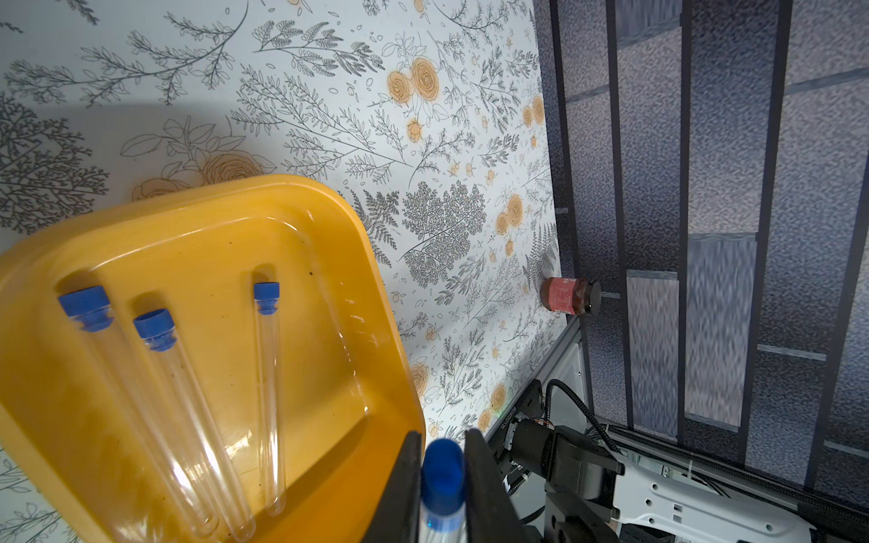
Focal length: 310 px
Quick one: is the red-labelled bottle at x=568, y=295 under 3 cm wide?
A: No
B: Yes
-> A
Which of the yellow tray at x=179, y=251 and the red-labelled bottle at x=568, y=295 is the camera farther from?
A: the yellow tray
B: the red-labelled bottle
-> B
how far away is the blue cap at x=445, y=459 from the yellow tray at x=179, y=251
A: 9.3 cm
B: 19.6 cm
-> B
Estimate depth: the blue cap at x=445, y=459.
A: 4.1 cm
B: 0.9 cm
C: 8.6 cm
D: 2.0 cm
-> C
